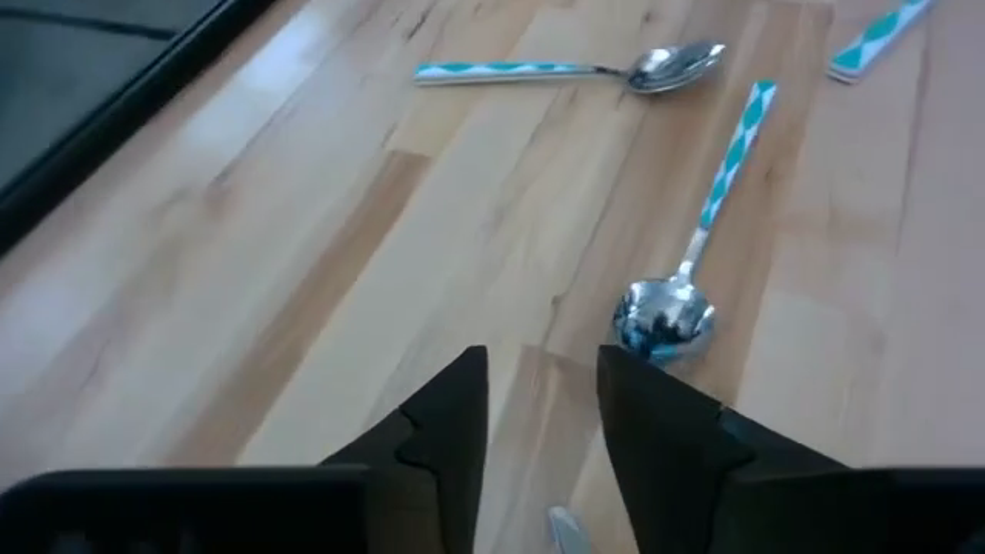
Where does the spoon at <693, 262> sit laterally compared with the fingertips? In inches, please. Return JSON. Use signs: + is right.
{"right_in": 2.9}
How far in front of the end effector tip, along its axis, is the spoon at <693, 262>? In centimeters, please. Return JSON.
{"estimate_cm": 11.0}
